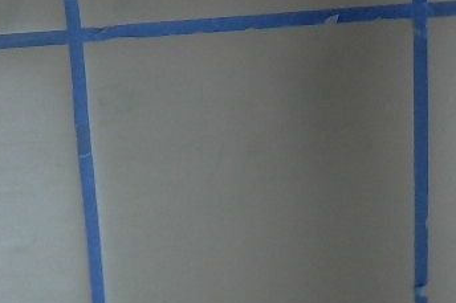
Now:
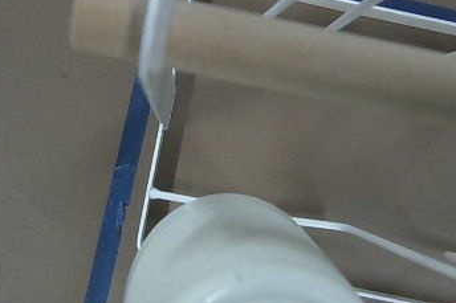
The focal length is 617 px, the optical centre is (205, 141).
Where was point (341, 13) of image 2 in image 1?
out of view
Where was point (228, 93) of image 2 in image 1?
out of view
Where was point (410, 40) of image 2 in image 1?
out of view
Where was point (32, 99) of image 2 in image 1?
out of view
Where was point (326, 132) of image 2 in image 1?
out of view
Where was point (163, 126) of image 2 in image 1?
out of view
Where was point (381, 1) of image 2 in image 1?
out of view
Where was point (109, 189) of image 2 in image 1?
out of view
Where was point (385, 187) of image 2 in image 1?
out of view
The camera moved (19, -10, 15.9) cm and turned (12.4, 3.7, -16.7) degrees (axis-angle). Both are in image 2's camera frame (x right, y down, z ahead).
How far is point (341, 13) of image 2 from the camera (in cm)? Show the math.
In image 1: out of view, so can't triangulate
Depth by eye ≈ 28.4 cm
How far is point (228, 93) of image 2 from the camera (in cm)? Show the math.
In image 1: out of view, so can't triangulate
Depth by eye ≈ 28.4 cm
